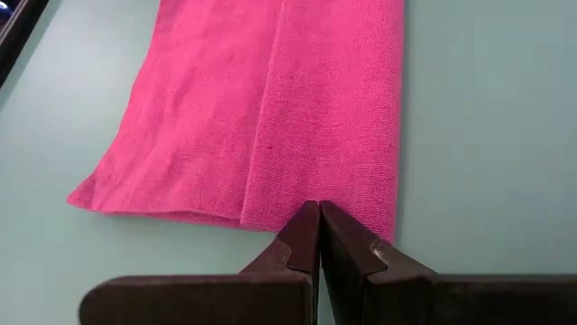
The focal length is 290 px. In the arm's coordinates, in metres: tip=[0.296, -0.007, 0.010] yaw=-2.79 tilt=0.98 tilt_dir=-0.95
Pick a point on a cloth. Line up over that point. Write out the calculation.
Cloth: at (270, 117)
Spot straight below the gripper: (324, 224)
Offset right in the image: about -0.017 m
Offset up in the image: about 0.046 m
Image right, in the arm's axes = (cos(yaw), sin(yaw)) = (cos(-2.79), sin(-2.79)) = (-0.939, -0.344)
Image up, in the arm's axes = (-sin(yaw), cos(yaw)) = (0.344, -0.939)
Move = offset right * image right + offset up * image up = -0.017 * (-0.939, -0.344) + 0.046 * (0.344, -0.939) = (0.032, -0.037) m
Target = tip + move = (0.296, -0.007) + (0.032, -0.037) = (0.328, -0.044) m
Length of the move = sqrt(0.032^2 + (-0.037)^2) = 0.049 m
Lined up to begin with (within 0.02 m)? 0.049 >= 0.02, so no
